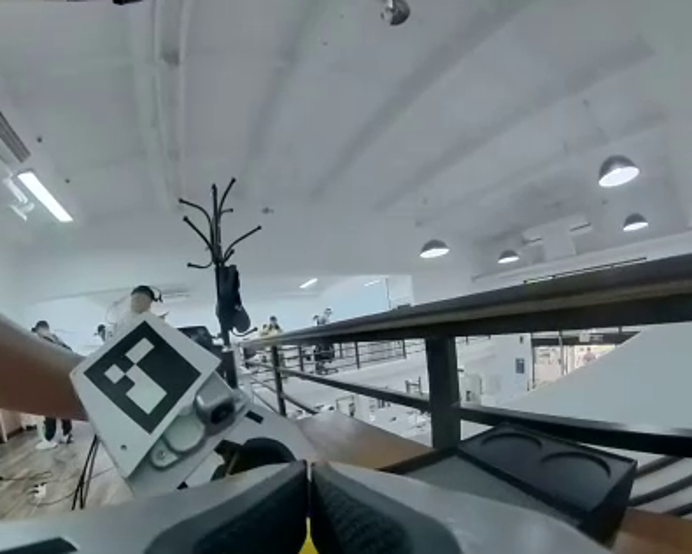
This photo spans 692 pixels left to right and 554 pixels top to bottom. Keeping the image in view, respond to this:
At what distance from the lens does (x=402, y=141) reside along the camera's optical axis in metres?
4.455

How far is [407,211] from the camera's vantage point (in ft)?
21.280

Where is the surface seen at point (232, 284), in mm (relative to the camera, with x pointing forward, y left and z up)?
(1165, 532, -25)

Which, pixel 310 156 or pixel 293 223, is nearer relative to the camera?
pixel 310 156

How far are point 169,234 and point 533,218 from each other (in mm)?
8528

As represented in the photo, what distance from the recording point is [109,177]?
3138 mm

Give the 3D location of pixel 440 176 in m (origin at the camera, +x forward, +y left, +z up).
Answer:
(5.382, -1.948, 2.087)

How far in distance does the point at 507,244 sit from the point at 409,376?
4750 millimetres

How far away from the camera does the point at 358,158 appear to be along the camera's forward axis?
4741 millimetres

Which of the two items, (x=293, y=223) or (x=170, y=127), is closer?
(x=170, y=127)

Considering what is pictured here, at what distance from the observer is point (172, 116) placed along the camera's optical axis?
2.712m

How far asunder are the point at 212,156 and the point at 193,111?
3.095ft

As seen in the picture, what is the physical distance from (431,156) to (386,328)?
5.018 meters

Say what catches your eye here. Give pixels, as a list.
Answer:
- dark railing [619, 291]
- tray [540, 475]

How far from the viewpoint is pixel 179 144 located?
312.0 centimetres

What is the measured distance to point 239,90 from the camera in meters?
2.890

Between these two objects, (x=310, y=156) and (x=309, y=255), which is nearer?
(x=310, y=156)

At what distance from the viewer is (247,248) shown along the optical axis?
524.0 cm
